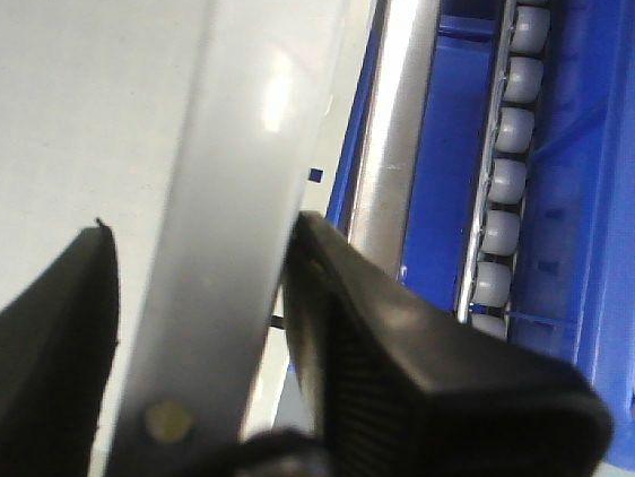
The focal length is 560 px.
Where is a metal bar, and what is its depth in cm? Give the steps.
Pixel: (397, 103)
Opposite edges: (364, 126), (420, 135)
Size in the image = sqrt((420 - 364)**2 + (135 - 126)**2) = 57 px
Physical size ~ 3.4 cm
Distance from the camera = focal length * physical size / size in the image = 560 * 3.4 / 57 = 33.4 cm
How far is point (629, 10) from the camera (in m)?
0.220
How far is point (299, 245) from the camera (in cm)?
10.8
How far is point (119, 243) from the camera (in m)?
0.297
